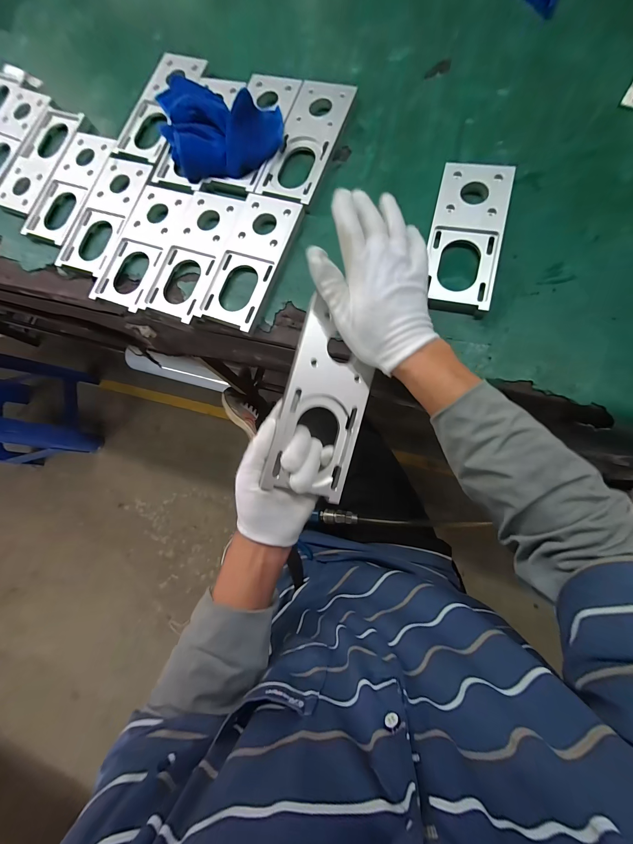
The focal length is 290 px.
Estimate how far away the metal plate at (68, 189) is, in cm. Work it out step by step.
Endpoints: (96, 135), (41, 238)
Physical span ≈ 18.9 cm
Apparent span = √((96 - 41)² + (238 - 135)²) = 117 px
Depth = focal length · physical span / apparent span = 290 · 18.9 / 117 = 46.8 cm
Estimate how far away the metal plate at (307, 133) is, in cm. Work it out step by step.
Endpoints: (329, 83), (281, 196)
Physical span ≈ 18.1 cm
Apparent span = √((329 - 281)² + (196 - 83)²) = 123 px
Depth = focal length · physical span / apparent span = 290 · 18.1 / 123 = 42.7 cm
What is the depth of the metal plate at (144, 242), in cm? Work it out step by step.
Endpoints: (167, 188), (115, 303)
Physical span ≈ 18.8 cm
Apparent span = √((167 - 115)² + (303 - 188)²) = 126 px
Depth = focal length · physical span / apparent span = 290 · 18.8 / 126 = 43.3 cm
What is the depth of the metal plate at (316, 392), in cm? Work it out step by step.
Endpoints: (320, 296), (266, 490)
Physical span ≈ 20.6 cm
Apparent span = √((320 - 266)² + (490 - 296)²) = 201 px
Depth = focal length · physical span / apparent span = 290 · 20.6 / 201 = 29.7 cm
